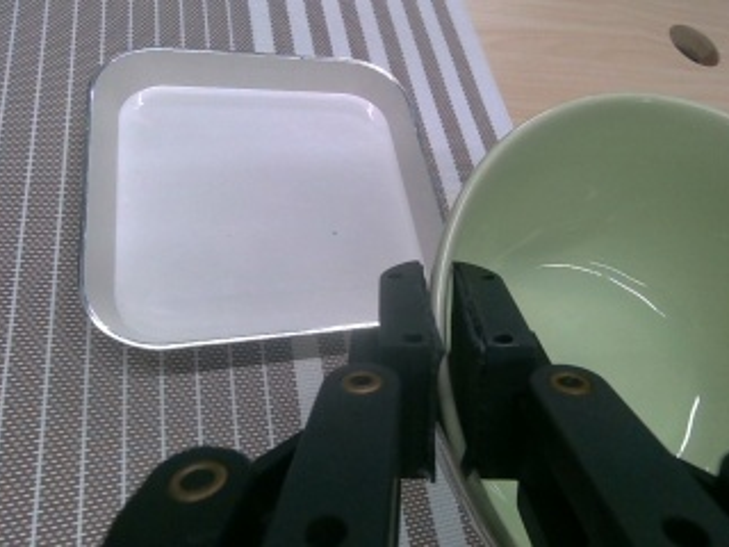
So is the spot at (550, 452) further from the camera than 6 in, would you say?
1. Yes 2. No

2.

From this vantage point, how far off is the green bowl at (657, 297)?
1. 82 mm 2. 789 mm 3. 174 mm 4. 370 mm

3.

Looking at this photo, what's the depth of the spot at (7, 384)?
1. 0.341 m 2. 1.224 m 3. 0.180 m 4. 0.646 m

3.

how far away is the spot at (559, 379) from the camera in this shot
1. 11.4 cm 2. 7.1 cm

2.

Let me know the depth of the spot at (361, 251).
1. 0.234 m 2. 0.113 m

1.

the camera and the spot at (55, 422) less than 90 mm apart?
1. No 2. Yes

1.

